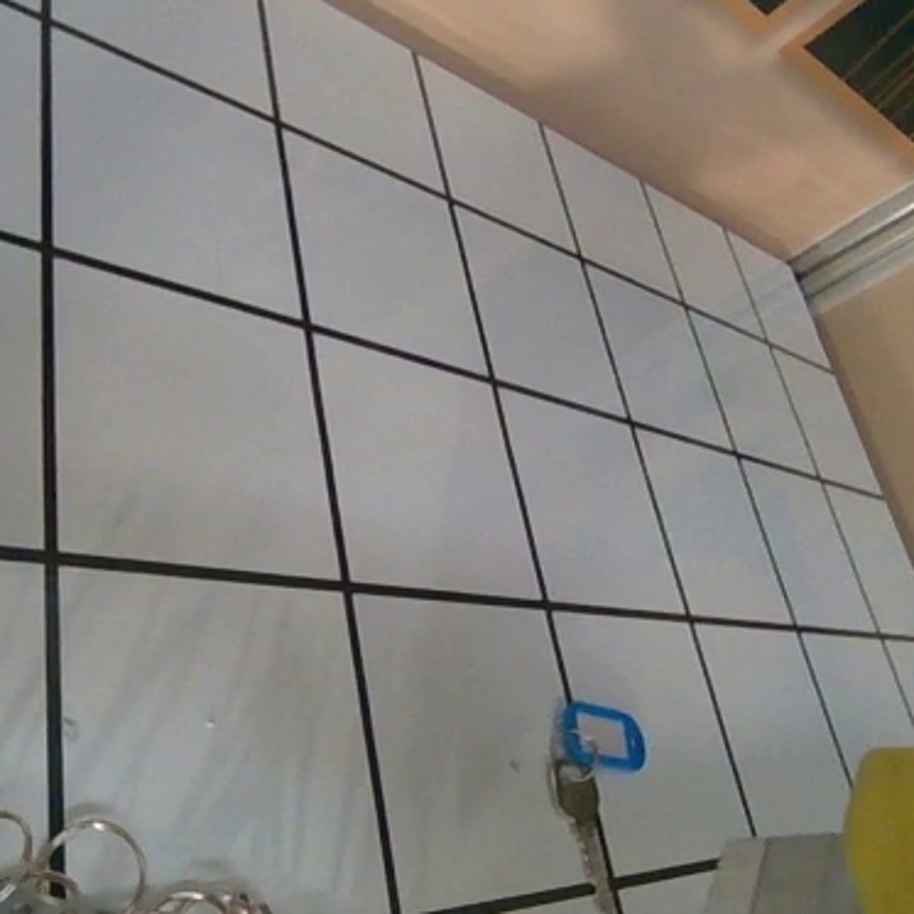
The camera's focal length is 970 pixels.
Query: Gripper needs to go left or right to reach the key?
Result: Right, judging by the image.
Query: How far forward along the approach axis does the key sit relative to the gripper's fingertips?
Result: Estimated 18.0 centimetres.
